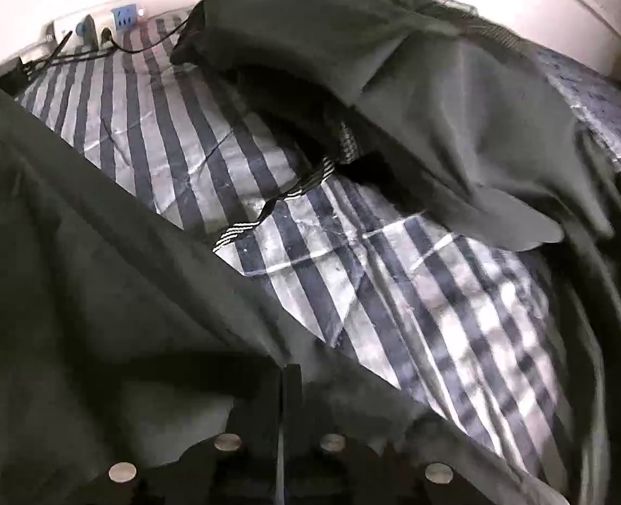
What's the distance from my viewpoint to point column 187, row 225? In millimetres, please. 151mm
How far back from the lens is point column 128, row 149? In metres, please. 0.180m
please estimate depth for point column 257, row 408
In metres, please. 0.090m
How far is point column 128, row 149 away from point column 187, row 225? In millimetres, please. 80mm
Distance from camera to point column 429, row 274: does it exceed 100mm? Yes
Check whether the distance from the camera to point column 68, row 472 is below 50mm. No
